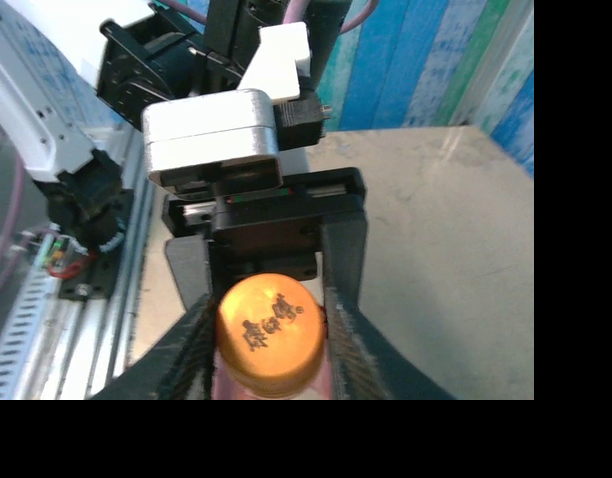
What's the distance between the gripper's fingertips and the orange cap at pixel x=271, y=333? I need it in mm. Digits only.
11

